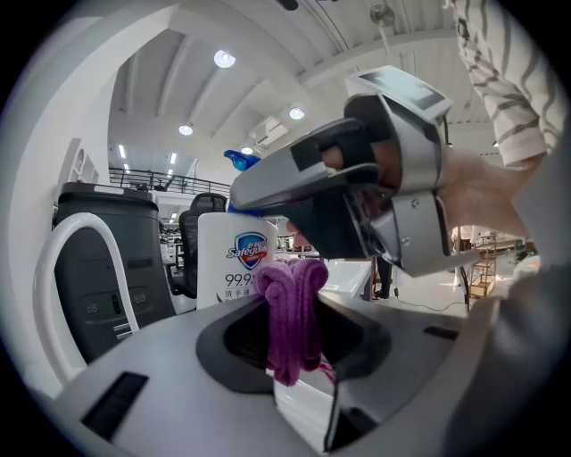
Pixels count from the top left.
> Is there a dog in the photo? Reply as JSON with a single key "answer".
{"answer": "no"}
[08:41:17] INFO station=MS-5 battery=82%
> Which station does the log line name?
The log line names station MS-5.
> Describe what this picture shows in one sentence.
A fisheye view from a gripper holding a folded purple cloth, with a white Safeguard pump bottle, a dark bin-like container and a person's hand in a bright, high-ceilinged room.
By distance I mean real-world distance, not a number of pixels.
> How far do you reckon the spot at (193, 156) is from the spot at (350, 170)? Tell me briefly.
Around 6.49 metres, point to point.
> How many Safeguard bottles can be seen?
Just one
> For the log: distance between the spot at (252, 229) and the bunched purple cloth at (294, 308)? Tell me briefly.
Roughly 0.08 metres.
